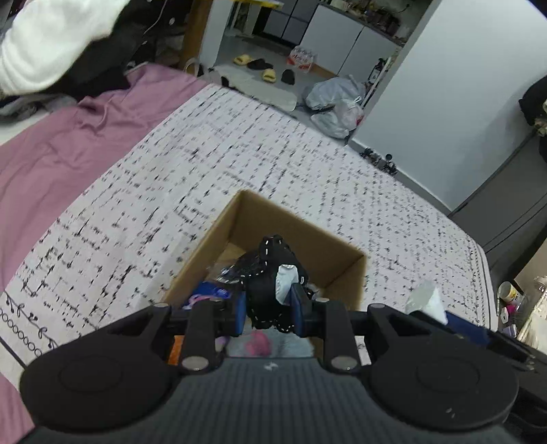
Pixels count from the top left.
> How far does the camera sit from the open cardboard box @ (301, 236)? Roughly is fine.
27 cm
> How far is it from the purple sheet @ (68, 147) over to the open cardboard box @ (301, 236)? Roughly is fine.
42 cm
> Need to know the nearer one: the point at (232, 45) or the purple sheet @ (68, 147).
the purple sheet @ (68, 147)
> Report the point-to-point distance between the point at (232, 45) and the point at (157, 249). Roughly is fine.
258 cm
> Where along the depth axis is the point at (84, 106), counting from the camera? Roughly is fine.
39 cm
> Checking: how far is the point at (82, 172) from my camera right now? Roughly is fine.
32 cm
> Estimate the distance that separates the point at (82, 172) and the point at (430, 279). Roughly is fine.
67 cm
